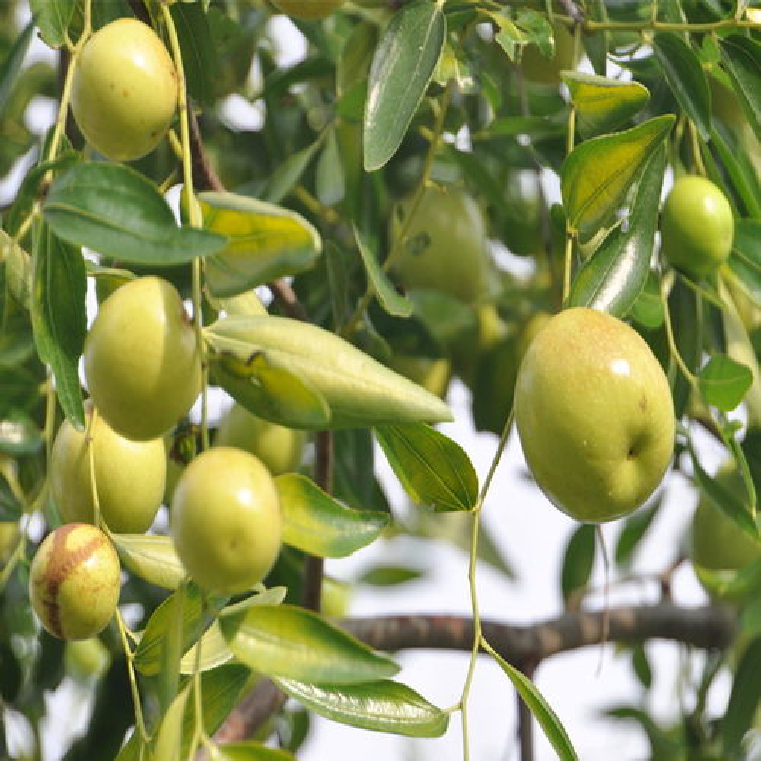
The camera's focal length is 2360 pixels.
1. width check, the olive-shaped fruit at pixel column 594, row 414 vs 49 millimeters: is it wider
No.
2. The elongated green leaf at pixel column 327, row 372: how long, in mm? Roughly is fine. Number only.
48
